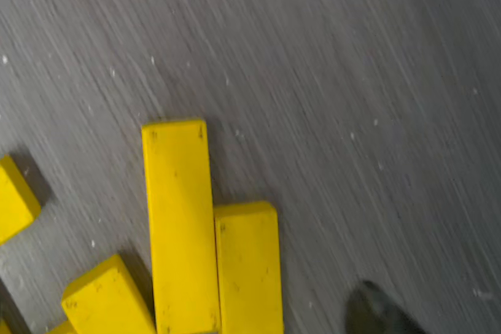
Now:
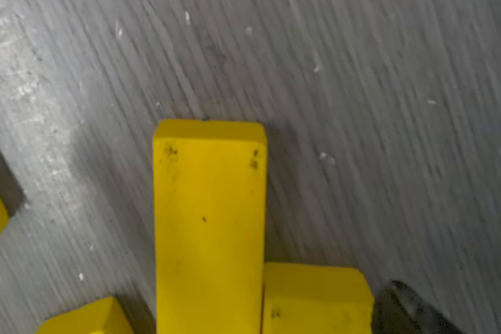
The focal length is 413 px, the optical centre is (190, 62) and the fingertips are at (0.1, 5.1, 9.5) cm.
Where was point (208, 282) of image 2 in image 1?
[182, 215]
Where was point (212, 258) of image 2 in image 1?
[183, 199]
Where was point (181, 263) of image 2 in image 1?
[164, 204]
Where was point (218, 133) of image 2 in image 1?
[178, 122]
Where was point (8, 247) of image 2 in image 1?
[39, 231]
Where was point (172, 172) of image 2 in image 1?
[154, 149]
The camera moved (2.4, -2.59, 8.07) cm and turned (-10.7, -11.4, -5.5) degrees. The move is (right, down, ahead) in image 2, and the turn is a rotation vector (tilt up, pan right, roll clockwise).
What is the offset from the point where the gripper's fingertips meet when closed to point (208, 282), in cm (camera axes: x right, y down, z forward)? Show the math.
Same point in image 1: (182, 215)
Lens distortion: small
Without the rotation = (182, 215) rotated by (10.7, 11.4, 5.5) degrees = (253, 136)
Disparity in y = 136 − 282 = -146 px
Pixels from centre = 136 − 62 = 74 px
Depth = (focal length × move down − pixels from centre × move ahead) ÷ disparity = (413 × (-2.59) − 74 × 8.07) ÷ (-146) = (-1069.67 − 597.18) ÷ (-146) = -1666.85 ÷ (-146) = 11.4 cm
Right of the camera ≈ 0.5 cm
Down from the camera ≈ 5.7 cm
Offset = (right, down, depth) − fingertips = (0.5, 5.7, 11.4) − (0.1, 5.1, 9.5) = (0.4, 0.6, 1.9) cm
Between the fingers? maybe
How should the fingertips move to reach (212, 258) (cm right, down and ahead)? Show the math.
Same point in image 1: (183, 199)
Lens distortion: small
Without the rotation = (183, 199) rotated by (10.7, 11.4, 5.5) degrees = (255, 121)
Disparity in y = 121 − 258 = -137 px
Pixels from centre = 121 − 62 = 59 px
Depth = (focal length × move down − pixels from centre × move ahead) ÷ disparity = (413 × (-2.59) − 59 × 8.07) ÷ (-137) = (-1069.67 − 476.13) ÷ (-137) = -1545.8 ÷ (-137) = 11.3 cm
Right of the camera ≈ 0.6 cm
Down from the camera ≈ 5.0 cm
Offset = (right, down, depth) − fingertips = (0.6, 5.0, 11.3) − (0.1, 5.1, 9.5) = (0.5, -0.1, 1.8) cm
Between the fingers? no
